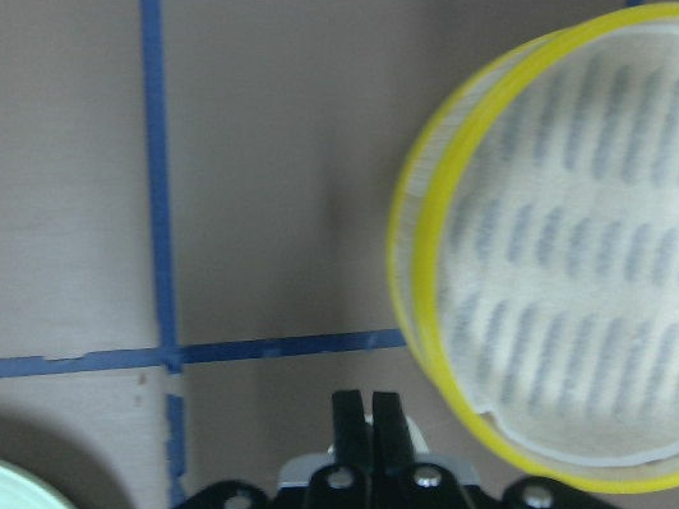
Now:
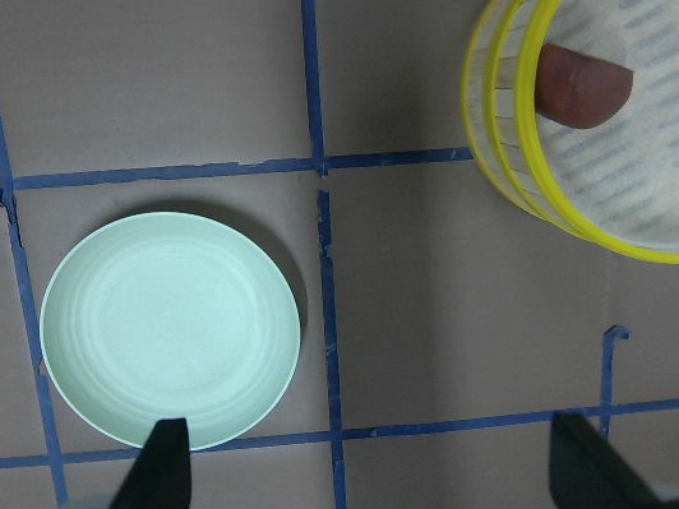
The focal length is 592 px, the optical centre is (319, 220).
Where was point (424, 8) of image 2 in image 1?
[326, 133]
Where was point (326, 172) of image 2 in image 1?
[179, 369]
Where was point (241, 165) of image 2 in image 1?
[49, 360]
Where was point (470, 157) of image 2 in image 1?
[399, 343]
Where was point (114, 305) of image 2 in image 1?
out of view
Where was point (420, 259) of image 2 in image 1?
hidden
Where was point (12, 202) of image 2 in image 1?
out of view
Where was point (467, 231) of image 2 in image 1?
hidden
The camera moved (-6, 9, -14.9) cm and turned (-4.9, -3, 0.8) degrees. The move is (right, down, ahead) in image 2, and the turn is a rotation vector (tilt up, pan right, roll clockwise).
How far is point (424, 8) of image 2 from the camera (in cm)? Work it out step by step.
Match in image 1: (326, 133)
Lens distortion: small
Without the rotation = (326, 133) rotated by (4.9, 3, -0.8) degrees = (356, 80)
Shift in y = 80 - 8 = 72 px
Pixels from centre = 80 - 220 = -140 px
Depth = (focal length * move down - pixels from centre * move ahead) / shift = (592 * 9 - (-140) * (-14.9)) / 72 = (5328 - 2086) / 72 = 3242 / 72 = 45.0 cm
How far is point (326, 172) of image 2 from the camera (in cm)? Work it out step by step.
Match in image 1: (179, 369)
Lens distortion: small
Without the rotation = (179, 369) rotated by (4.9, 3, -0.8) degrees = (215, 317)
Shift in y = 317 - 172 = 145 px
Pixels from centre = 317 - 220 = 97 px
Depth = (focal length * move down - pixels from centre * move ahead) / shift = (592 * 9 - 97 * (-14.9)) / 145 = (5328 - (-1445.3)) / 145 = 6773.3 / 145 = 46.7 cm
